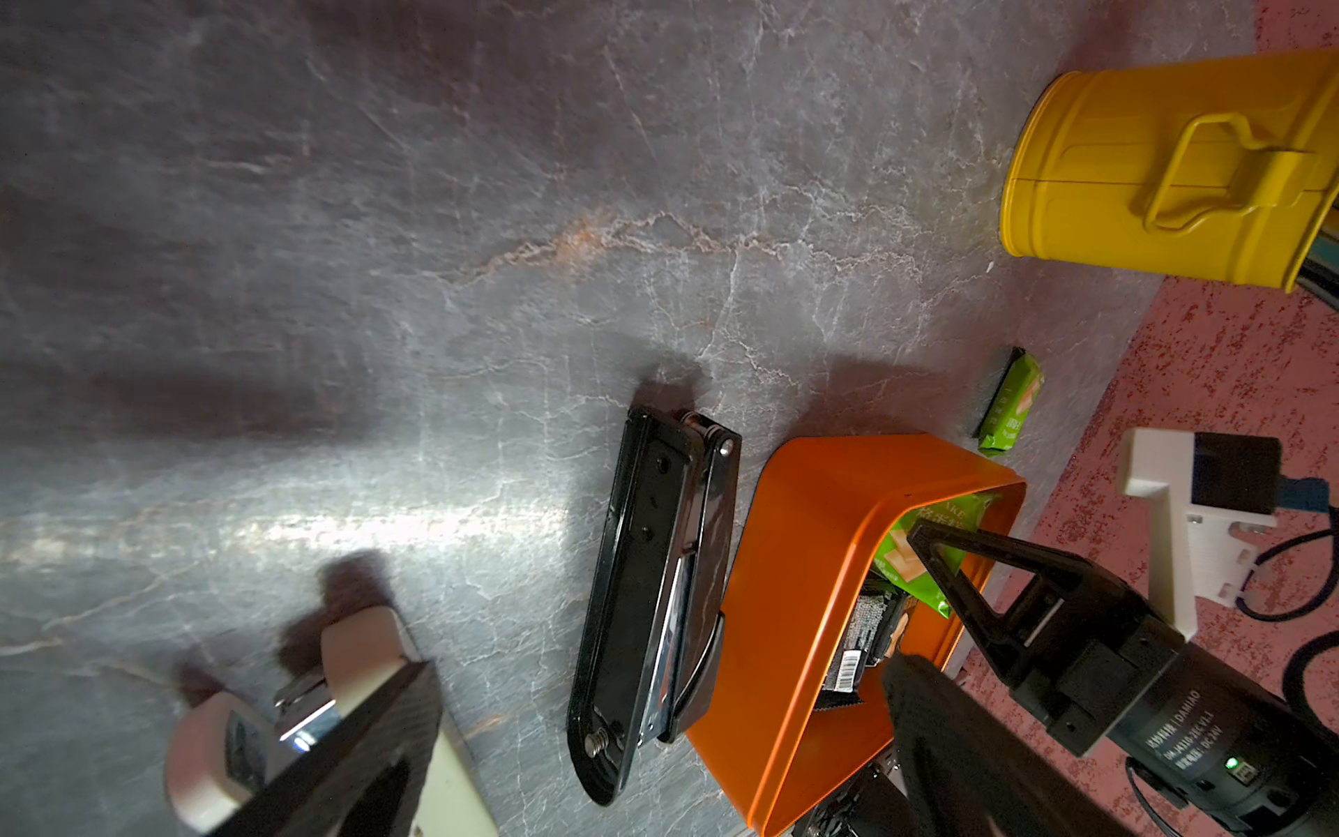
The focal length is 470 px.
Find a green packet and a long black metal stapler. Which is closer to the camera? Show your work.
Green packet: pixel (964, 513), depth ≈ 27.7 cm
Long black metal stapler: pixel (648, 660), depth ≈ 16.8 cm
Depths: 16.8 < 27.7
Closer: long black metal stapler
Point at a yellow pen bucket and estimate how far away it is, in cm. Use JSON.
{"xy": [1174, 169], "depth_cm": 20.5}
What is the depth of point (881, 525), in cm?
18.4
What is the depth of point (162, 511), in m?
0.102
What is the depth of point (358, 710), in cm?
7.8
